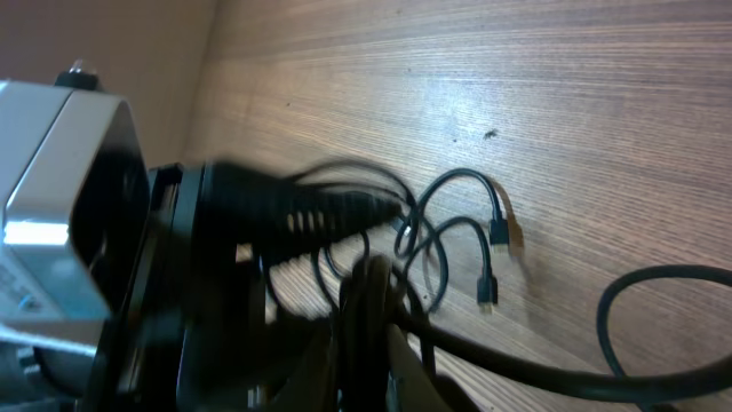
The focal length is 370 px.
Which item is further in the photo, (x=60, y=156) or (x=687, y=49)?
(x=687, y=49)

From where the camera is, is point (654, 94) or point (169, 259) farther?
point (654, 94)

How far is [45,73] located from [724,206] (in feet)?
2.944

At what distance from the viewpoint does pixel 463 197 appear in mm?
334

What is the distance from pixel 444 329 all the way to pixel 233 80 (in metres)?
0.582

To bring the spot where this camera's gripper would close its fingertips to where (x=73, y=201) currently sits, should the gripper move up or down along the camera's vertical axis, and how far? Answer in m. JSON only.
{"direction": "up", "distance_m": 0.035}

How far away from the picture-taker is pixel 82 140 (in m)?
0.078

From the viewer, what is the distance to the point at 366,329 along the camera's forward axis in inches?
3.60

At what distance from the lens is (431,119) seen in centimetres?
36.7

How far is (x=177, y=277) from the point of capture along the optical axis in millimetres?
119

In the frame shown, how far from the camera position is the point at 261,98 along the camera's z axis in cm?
60.7

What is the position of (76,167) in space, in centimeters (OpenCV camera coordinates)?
(-5.8, -0.8, 7.5)

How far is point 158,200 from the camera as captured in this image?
14.6cm

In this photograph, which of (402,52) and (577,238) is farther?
(402,52)

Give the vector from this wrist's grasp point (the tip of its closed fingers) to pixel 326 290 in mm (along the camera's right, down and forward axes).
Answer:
(-43, 67, 351)

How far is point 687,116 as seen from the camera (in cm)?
23.2

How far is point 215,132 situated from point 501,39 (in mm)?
561

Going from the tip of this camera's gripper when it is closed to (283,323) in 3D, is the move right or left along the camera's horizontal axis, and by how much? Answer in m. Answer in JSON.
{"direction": "left", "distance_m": 0.024}

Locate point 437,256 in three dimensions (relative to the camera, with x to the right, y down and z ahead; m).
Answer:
(0.070, 0.048, 0.347)

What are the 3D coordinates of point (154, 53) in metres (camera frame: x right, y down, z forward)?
(-0.412, -0.302, 0.731)

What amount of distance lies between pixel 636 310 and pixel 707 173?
9.5cm

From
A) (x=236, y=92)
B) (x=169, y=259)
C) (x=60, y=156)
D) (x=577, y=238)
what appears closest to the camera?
(x=60, y=156)

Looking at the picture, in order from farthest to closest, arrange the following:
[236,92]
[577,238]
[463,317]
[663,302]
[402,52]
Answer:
[236,92], [402,52], [463,317], [577,238], [663,302]

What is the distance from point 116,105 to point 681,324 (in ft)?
0.994

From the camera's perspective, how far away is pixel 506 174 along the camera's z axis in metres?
0.309

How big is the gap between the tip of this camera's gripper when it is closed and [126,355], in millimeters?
71

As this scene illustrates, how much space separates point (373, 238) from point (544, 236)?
0.578 feet
